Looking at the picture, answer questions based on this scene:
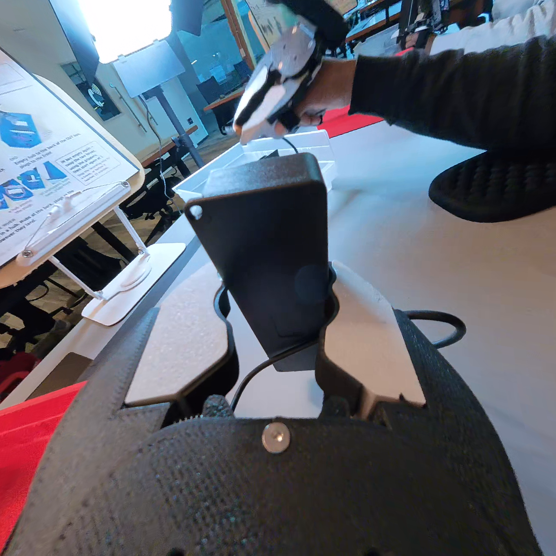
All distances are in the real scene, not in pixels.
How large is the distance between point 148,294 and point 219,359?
0.446 metres

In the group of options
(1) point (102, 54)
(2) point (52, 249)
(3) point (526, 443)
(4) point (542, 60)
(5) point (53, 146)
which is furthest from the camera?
(1) point (102, 54)

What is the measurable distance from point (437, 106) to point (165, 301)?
0.386m

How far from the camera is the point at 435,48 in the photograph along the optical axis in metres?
0.738

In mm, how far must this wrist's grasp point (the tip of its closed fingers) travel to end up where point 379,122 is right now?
672

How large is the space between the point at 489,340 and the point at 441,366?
0.179 metres

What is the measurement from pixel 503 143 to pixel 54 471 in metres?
0.459

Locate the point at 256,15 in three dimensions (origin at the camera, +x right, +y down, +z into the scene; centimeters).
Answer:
(-7.8, -94.7, 84.3)

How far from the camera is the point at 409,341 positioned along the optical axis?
3.05 inches

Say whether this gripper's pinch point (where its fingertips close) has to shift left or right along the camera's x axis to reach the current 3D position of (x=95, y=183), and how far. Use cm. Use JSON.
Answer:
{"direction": "left", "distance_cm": 32.9}

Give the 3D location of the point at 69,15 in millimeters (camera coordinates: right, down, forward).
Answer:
(-373, -469, 416)

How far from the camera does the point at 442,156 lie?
1.295ft

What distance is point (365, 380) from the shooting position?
6.6cm

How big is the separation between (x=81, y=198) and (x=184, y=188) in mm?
199

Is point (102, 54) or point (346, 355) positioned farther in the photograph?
point (102, 54)

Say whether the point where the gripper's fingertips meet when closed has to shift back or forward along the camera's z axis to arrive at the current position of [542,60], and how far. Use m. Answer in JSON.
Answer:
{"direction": "forward", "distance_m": 0.097}

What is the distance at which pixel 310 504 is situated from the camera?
0.135 feet

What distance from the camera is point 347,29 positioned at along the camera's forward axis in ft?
0.931

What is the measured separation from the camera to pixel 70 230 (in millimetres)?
376

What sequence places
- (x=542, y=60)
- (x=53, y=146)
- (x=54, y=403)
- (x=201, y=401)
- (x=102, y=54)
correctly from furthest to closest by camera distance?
(x=102, y=54)
(x=53, y=146)
(x=542, y=60)
(x=54, y=403)
(x=201, y=401)

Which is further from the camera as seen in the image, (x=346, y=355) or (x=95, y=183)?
(x=95, y=183)

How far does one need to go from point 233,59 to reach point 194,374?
6.827m

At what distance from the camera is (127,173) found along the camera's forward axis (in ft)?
1.503

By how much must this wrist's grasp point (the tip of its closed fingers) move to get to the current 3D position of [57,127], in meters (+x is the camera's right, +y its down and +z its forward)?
(-0.380, -0.251, 0.258)

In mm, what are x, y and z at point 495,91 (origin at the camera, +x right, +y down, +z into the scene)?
(246, -211, 263)

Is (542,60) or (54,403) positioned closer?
(54,403)

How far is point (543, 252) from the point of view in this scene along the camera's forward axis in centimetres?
22.5
